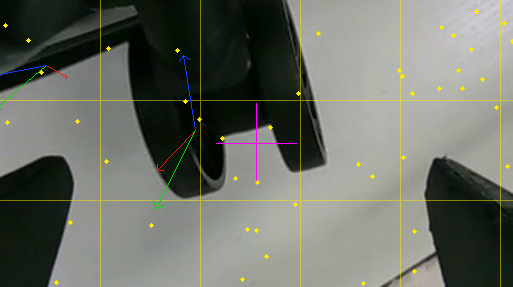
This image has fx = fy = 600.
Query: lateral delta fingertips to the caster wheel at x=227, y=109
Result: 0.6 cm to the left
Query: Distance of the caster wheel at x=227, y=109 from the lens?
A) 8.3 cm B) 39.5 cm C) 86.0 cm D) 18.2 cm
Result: D)
